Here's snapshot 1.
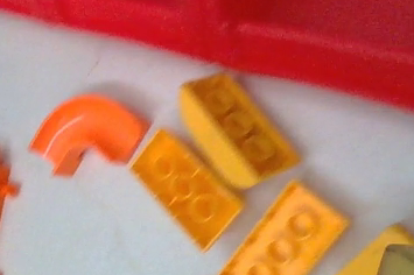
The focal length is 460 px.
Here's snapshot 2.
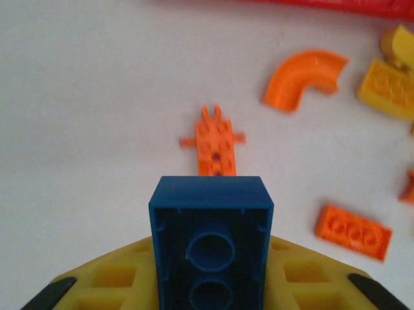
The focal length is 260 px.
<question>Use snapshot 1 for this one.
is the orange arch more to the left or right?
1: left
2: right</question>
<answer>1</answer>
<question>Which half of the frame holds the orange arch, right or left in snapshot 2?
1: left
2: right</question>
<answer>2</answer>
